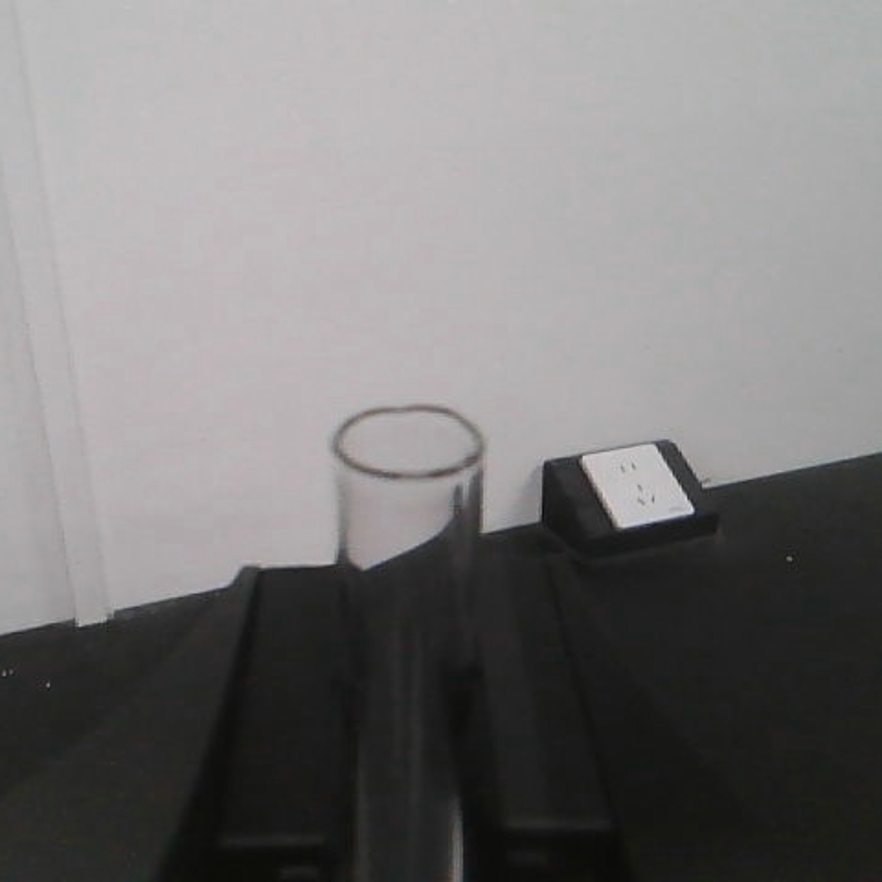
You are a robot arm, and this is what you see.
Prompt: How far should the jaws open to grab the wall socket box at column 616, row 500? (in cm)
Response: ~10.3 cm

Prompt: Could you tell me how long the wall socket box at column 616, row 500 is in the real world? (in cm)
Response: ~15.4 cm

Prompt: Give me the range from the camera to the wall socket box at column 616, row 500. (in cm)
Response: ~86.1 cm

